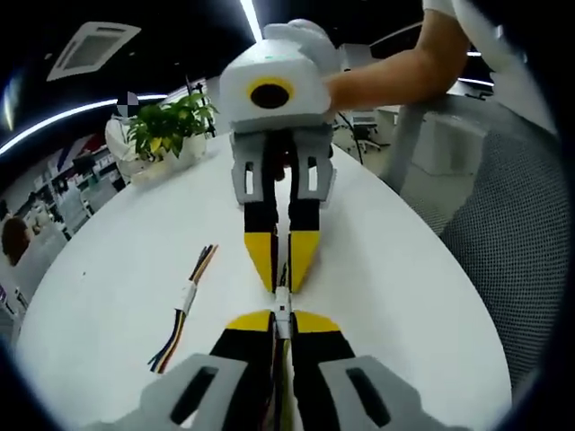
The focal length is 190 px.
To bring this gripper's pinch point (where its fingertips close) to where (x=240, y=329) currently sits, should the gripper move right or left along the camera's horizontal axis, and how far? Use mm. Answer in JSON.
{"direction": "left", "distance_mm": 19}

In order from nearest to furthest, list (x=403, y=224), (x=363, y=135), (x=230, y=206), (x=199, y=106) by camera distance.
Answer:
(x=403, y=224), (x=230, y=206), (x=199, y=106), (x=363, y=135)

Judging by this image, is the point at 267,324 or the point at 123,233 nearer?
the point at 267,324

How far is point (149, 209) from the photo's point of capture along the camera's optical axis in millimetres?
391

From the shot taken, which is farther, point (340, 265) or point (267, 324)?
point (340, 265)

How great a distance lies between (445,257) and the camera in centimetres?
13.6

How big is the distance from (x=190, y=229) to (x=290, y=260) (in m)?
0.198

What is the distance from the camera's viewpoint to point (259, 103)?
0.346ft

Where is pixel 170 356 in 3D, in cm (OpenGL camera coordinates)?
(-9.4, -10.8, -10.4)

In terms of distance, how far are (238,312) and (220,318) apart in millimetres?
17

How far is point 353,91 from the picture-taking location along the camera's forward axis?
18.5 centimetres

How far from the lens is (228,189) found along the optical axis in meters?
0.365

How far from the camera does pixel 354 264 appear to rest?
16.1 cm

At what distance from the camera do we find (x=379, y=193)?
0.254 meters

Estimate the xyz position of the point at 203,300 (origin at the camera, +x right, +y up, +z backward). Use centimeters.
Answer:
(-7.6, -7.2, -15.5)

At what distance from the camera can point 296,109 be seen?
4.41 inches

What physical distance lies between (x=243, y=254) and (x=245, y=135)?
0.399ft

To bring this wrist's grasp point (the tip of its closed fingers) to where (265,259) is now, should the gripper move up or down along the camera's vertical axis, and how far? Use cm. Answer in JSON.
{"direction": "up", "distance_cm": 2.4}

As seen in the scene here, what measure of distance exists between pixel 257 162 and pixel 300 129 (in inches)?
1.75

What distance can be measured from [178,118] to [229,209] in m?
0.520

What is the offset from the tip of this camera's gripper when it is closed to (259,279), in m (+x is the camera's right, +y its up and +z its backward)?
(-0.021, -0.001, -0.043)

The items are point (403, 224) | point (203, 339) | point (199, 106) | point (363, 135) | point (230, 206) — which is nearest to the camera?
point (203, 339)

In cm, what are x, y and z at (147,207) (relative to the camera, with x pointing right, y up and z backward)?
(-36.5, 3.9, -40.7)

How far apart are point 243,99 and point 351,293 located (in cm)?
16.0

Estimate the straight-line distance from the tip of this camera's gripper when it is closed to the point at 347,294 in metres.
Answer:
0.054

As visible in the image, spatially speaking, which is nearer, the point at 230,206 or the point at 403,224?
the point at 403,224

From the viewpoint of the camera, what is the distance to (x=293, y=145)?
0.148 meters
